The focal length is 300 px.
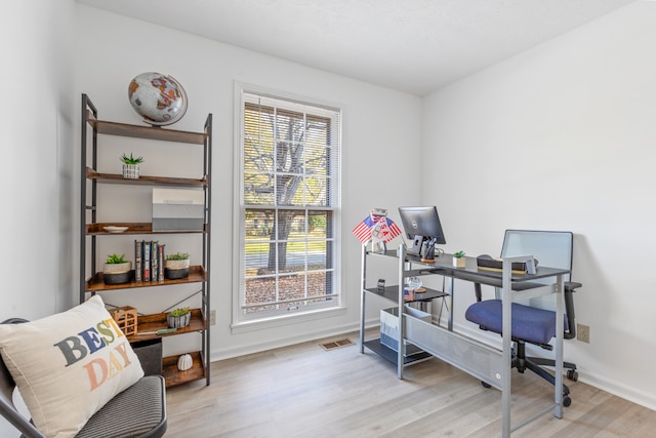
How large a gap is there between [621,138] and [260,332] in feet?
10.3

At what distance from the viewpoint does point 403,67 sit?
2.95m

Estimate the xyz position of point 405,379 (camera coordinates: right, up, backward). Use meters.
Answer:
(0.58, -1.20, -2.26)

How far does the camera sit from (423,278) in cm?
361

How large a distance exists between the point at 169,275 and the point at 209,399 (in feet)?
2.85

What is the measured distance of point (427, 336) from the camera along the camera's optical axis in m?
2.15

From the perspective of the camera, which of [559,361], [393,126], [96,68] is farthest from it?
[393,126]

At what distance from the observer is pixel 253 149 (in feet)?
9.00

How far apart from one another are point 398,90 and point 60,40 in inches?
117

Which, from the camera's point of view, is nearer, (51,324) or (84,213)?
(51,324)

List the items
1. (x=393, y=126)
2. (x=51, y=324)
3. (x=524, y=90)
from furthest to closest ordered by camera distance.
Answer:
(x=393, y=126), (x=524, y=90), (x=51, y=324)

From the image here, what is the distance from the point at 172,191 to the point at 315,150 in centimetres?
142

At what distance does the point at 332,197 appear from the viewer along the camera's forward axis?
3.16 m

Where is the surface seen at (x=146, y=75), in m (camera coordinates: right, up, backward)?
(-1.20, 0.95, -1.99)

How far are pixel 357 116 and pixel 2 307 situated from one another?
2957mm

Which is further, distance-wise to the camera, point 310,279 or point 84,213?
point 310,279

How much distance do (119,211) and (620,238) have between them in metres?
3.55

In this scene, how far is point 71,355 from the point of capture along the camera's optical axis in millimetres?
1111

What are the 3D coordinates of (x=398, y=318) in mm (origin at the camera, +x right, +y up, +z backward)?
(567, -803, -2443)

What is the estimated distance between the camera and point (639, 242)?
201 centimetres

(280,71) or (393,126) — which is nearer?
(280,71)

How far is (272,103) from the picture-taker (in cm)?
282

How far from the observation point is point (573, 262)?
7.64 feet
